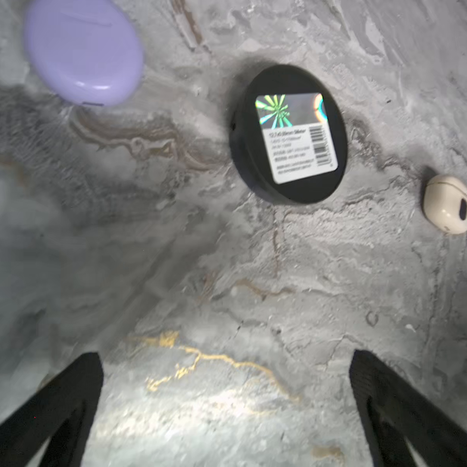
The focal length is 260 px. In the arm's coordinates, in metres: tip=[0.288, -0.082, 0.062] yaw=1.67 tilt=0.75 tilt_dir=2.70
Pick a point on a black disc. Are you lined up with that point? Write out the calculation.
Black disc: pixel (288, 133)
Where the gripper would land if lowered straight down: (187, 333)
Offset right in the picture ~ 0.054 m
Offset up in the picture ~ 0.109 m
Picture right, in the arm's axes = (cos(yaw), sin(yaw)) = (cos(1.67), sin(1.67)) = (-0.099, 0.995)
Picture up, in the arm's axes = (-sin(yaw), cos(yaw)) = (-0.995, -0.099)
Move = offset right * picture right + offset up * picture up = 0.054 * (-0.099, 0.995) + 0.109 * (-0.995, -0.099) = (-0.114, 0.043) m
New position = tip + move = (0.288, -0.082) + (-0.114, 0.043) = (0.174, -0.039) m
Length of the move = sqrt((-0.114)**2 + 0.043**2) = 0.122 m
Lined up (within 0.02 m)? 0.122 >= 0.02, so no
